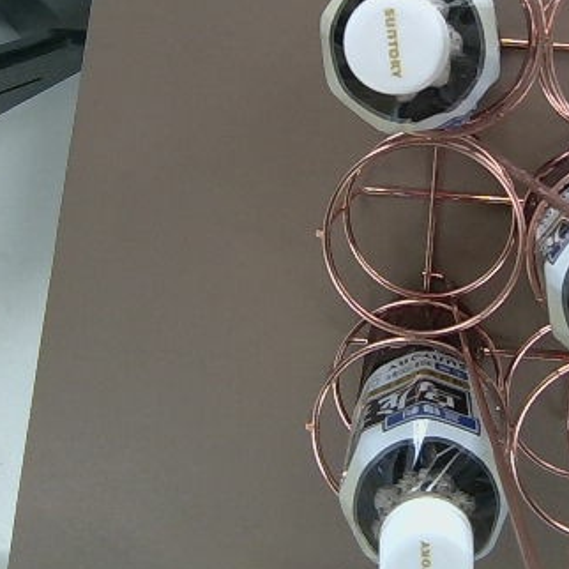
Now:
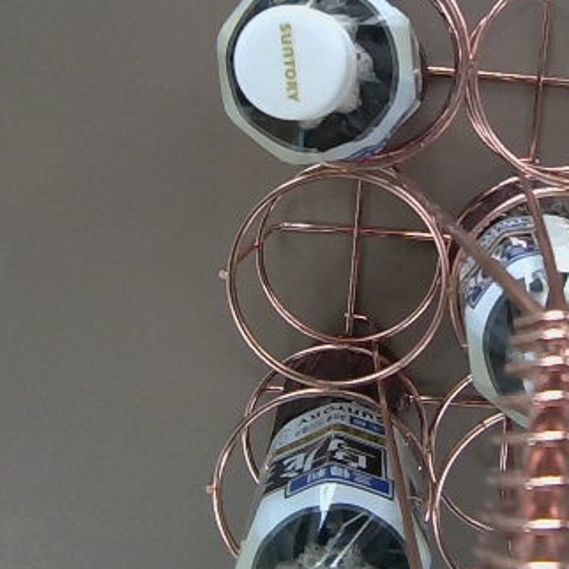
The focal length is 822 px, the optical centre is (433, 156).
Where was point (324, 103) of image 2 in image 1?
[422, 79]
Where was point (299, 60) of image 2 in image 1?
[401, 41]
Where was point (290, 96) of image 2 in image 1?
[394, 73]
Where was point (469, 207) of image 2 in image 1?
[541, 172]
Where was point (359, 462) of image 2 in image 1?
[447, 402]
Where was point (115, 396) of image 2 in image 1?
[214, 347]
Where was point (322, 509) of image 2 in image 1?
[416, 442]
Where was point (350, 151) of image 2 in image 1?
[441, 121]
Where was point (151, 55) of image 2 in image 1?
[241, 32]
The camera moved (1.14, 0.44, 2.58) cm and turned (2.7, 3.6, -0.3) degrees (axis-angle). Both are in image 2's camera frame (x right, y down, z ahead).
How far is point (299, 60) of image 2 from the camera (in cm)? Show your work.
Match in image 1: (401, 41)
Lens distortion: small
Corrected for the turn = (401, 41) rotated by (-2.7, -3.6, 0.3) degrees = (350, 80)
Disparity in x = 350 − 299 = 51 px
Pixels from centre = 350 − 433 = -83 px
Depth = (focal length × move right − pixels from centre × move ahead) / disparity = (822 × 1.14 − (-83) × 2.58) / 51 = (937.08 − (-214.14)) / 51 = 1151.22 / 51 = 22.6 cm
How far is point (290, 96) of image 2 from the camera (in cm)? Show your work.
Match in image 1: (394, 73)
Lens distortion: small
Corrected for the turn = (394, 73) rotated by (-2.7, -3.6, 0.3) degrees = (343, 111)
Disparity in x = 343 − 290 = 53 px
Pixels from centre = 343 − 433 = -90 px
Depth = (focal length × move right − pixels from centre × move ahead) / disparity = (822 × 1.14 − (-90) × 2.58) / 53 = (937.08 − (-232.2)) / 53 = 1169.28 / 53 = 22.1 cm
